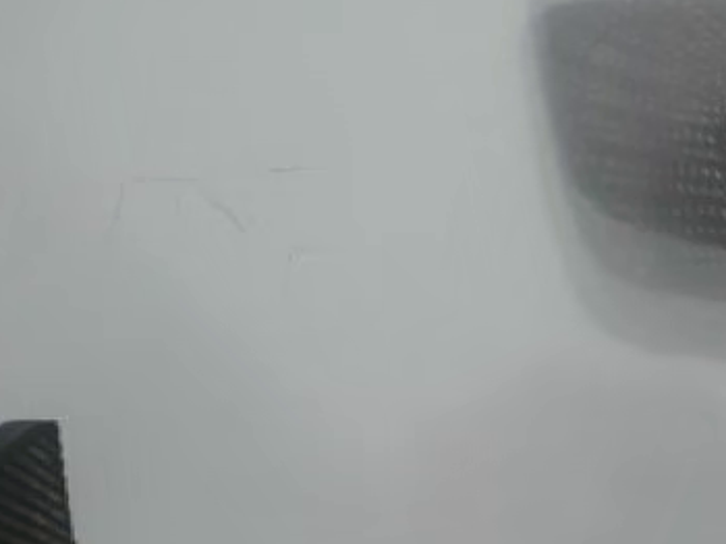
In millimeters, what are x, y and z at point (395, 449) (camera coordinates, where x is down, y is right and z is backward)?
(64, 12, -388)

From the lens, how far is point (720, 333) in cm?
41.6

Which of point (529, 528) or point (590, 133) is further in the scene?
point (590, 133)

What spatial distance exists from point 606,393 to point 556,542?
0.208ft

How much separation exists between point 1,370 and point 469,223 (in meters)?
0.19

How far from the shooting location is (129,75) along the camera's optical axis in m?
0.50

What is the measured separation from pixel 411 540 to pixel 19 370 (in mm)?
158

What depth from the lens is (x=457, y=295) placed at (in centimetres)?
42.8

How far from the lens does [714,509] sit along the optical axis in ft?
1.22

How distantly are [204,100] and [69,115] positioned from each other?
59 mm

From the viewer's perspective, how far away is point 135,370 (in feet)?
1.34

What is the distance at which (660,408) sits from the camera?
39.7cm

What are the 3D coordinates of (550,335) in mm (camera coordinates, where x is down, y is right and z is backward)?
(25, 74, -416)

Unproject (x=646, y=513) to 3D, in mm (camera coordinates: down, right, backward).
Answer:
(85, 99, -372)

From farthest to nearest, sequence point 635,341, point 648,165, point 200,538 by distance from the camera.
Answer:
point 648,165 > point 635,341 > point 200,538

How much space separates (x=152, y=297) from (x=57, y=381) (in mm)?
47

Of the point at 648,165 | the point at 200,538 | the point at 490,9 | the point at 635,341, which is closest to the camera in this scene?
the point at 200,538

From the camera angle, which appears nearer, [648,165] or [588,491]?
[588,491]

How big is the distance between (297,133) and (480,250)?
0.10 m

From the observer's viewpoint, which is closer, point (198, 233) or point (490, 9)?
point (198, 233)

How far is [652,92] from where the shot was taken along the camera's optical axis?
49.6 cm

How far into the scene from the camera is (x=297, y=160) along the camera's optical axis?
470 mm

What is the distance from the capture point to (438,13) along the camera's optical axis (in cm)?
52.8
